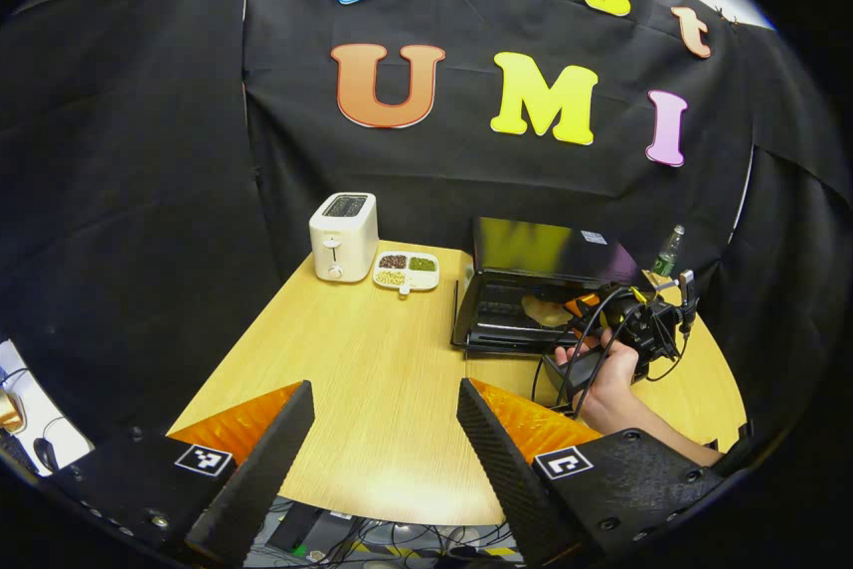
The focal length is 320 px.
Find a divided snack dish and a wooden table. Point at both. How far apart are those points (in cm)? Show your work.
Divided snack dish: pixel (406, 272), depth ≈ 69.4 cm
Wooden table: pixel (369, 365), depth ≈ 47.5 cm
Difference across the image ≈ 16.9 cm
Depth difference = 69.4 − 47.5 = 21.9 cm
Total distance = √(difference across the image² + depth difference²) = √(16.9² + 21.9²) = 27.7 cm
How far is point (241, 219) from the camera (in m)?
0.811
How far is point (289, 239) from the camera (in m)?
0.947
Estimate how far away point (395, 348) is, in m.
0.514
